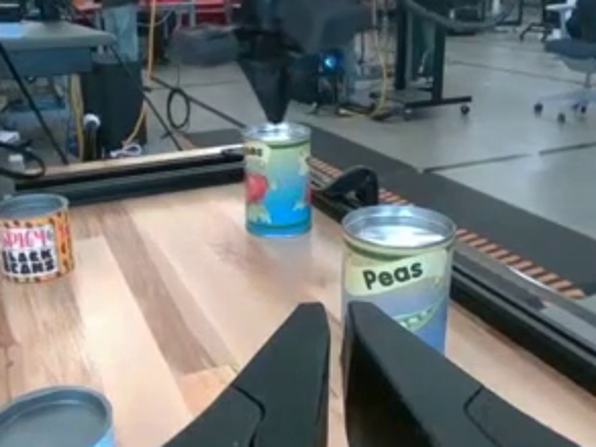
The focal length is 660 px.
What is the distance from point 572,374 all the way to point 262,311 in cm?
22.2

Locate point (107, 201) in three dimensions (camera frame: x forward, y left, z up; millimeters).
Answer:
(755, 220, 26)

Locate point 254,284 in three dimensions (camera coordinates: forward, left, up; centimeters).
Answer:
(55.4, 3.7, -5.1)

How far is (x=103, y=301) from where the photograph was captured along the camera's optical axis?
1.728 feet

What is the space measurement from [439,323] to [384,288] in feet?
0.147

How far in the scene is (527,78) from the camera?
5.414 metres

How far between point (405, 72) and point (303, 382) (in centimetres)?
489.3

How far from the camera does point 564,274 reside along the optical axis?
244.7 centimetres

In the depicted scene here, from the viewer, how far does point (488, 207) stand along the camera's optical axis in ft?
10.079

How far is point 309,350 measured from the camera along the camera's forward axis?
0.085m

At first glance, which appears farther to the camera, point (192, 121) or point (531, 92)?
point (531, 92)

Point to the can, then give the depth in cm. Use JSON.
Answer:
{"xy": [276, 186], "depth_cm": 63.8}

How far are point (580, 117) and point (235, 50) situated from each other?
15.274ft

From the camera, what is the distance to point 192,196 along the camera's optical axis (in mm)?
770

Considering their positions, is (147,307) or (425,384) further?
(147,307)

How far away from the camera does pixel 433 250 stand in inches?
15.08

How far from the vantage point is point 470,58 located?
5.876 m

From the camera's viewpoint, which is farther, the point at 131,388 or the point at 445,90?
the point at 445,90
